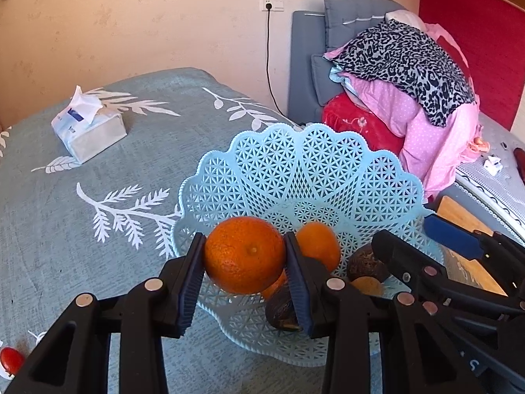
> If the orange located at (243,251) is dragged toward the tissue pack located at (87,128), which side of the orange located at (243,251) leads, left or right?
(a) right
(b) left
b
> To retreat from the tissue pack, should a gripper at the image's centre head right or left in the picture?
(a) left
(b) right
b
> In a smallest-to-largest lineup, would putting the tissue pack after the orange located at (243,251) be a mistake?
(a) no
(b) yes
a
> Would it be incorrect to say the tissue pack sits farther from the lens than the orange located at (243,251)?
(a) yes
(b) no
b
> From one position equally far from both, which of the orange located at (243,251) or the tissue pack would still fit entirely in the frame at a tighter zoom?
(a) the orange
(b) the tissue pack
a
